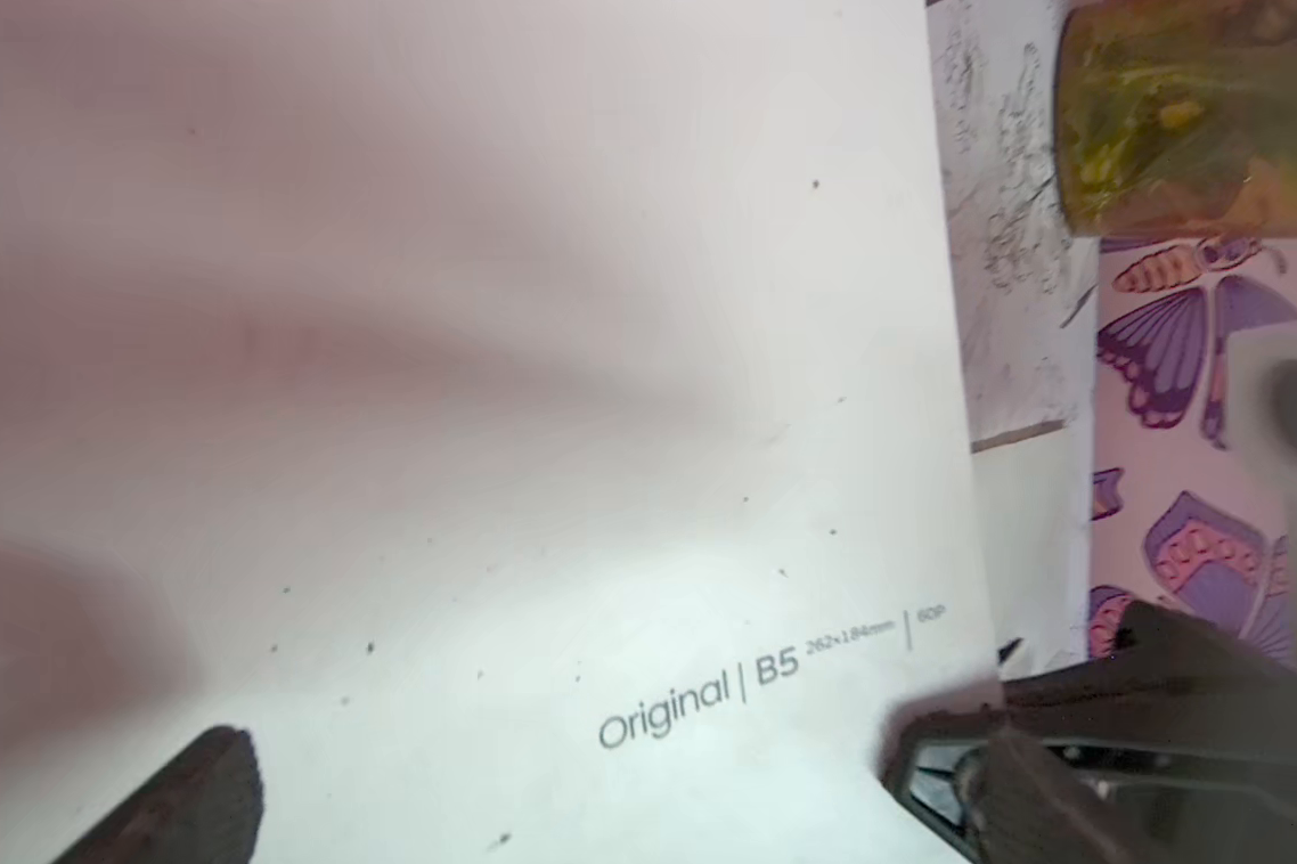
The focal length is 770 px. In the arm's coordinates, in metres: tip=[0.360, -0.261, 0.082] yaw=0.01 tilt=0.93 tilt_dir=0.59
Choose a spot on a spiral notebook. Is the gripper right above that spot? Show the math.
Spiral notebook: at (336, 372)
Where the gripper would land: (443, 683)
Error right in the picture ≈ -0.014 m
Error up in the picture ≈ 0.046 m
Picture right, in the arm's axes = (cos(yaw), sin(yaw)) = (cos(0.01), sin(0.01)) = (1.000, 0.010)
Picture up, in the arm's axes = (-sin(yaw), cos(yaw)) = (-0.010, 1.000)
Move = error right · picture right + error up · picture up = -0.014 · (1.000, 0.010) + 0.046 · (-0.010, 1.000) = (-0.014, 0.046) m
New position = tip + move = (0.360, -0.261) + (-0.014, 0.046) = (0.346, -0.215) m
Length of the move = √((-0.014)² + 0.046²) = 0.048 m
Lined up (within 0.02 m)? 0.048 ≥ 0.02, so no
